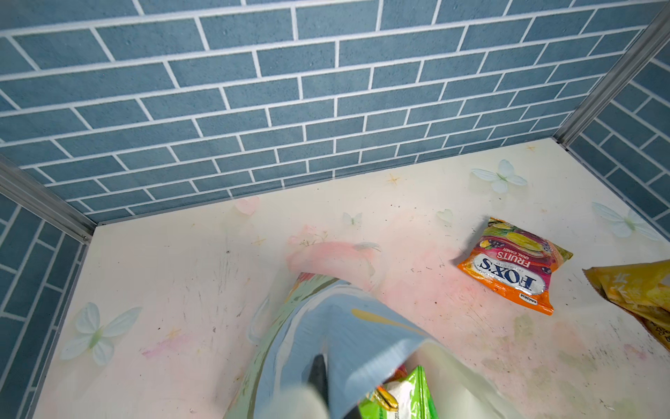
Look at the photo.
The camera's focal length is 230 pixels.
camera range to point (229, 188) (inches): 21
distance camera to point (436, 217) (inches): 19
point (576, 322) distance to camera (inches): 15
